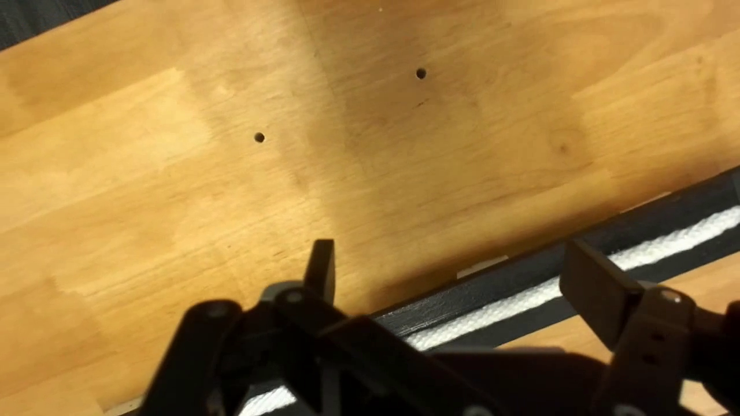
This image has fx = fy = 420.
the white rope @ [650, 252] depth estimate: 0.36 m.
